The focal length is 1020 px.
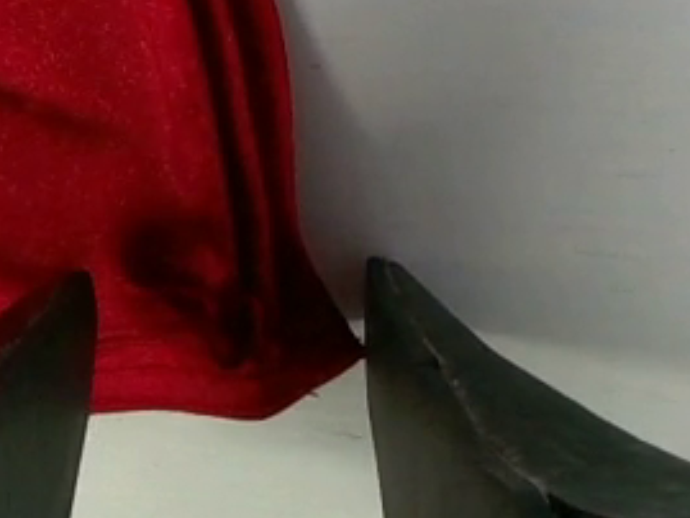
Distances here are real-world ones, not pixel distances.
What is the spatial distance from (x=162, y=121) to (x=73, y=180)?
0.021 meters

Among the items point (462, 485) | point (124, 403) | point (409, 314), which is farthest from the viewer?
point (124, 403)

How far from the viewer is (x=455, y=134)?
0.444 ft

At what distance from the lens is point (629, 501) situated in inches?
2.77

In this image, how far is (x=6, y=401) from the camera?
99 mm

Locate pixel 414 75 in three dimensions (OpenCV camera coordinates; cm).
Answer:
(0.9, -2.4, 13.1)

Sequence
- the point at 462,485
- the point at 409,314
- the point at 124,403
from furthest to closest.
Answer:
the point at 124,403, the point at 409,314, the point at 462,485

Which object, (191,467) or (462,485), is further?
(191,467)

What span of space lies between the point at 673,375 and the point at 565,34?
0.182 feet

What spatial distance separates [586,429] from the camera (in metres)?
0.090

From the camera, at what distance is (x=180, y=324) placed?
6.41 inches

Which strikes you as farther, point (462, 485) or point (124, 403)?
point (124, 403)

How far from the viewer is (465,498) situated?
0.082m

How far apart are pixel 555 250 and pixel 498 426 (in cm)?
5.7

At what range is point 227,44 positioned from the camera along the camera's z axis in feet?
0.430

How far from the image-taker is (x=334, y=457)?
0.581 feet

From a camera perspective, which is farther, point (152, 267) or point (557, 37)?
point (152, 267)

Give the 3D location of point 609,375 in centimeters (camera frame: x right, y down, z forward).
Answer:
(3.8, 1.7, 15.4)

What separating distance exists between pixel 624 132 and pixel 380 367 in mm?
43

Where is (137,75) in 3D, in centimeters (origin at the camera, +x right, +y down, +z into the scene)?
(-2.9, -2.5, 13.7)

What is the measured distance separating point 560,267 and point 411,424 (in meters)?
0.044

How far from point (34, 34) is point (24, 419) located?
0.058 metres

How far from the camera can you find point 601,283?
0.473ft
